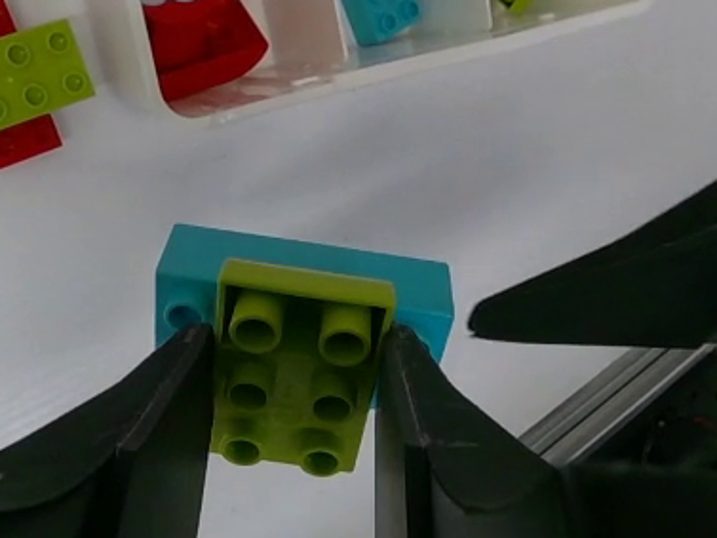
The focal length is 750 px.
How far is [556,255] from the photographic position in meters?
0.519

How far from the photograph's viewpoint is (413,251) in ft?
1.467

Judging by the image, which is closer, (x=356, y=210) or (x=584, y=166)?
(x=356, y=210)

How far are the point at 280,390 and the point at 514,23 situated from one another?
0.976 ft

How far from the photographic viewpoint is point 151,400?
9.9 centimetres

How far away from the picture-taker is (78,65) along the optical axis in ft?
0.933

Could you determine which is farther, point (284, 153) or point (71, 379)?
point (284, 153)

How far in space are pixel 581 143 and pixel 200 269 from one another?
410mm

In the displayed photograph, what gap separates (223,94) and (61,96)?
66mm

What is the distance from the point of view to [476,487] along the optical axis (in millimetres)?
34

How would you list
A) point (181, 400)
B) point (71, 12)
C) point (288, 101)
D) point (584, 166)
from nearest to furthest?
point (181, 400) < point (288, 101) < point (71, 12) < point (584, 166)

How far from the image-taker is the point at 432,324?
161 mm

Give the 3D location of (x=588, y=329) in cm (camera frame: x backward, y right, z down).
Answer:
(-20.6, 6.2, 1.6)

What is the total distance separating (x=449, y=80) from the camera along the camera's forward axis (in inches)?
17.30

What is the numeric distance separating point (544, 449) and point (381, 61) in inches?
13.42

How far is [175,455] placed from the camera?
8.2 cm

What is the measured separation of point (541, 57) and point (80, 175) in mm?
298

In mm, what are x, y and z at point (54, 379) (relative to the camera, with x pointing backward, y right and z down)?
(-338, -141, 51)

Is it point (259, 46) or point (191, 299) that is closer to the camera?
point (191, 299)

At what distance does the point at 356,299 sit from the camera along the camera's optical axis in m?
0.141

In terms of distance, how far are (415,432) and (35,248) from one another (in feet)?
0.909

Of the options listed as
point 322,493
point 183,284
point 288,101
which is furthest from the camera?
point 288,101

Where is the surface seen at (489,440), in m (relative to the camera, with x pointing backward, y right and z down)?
(-0.090, 0.015, 0.020)
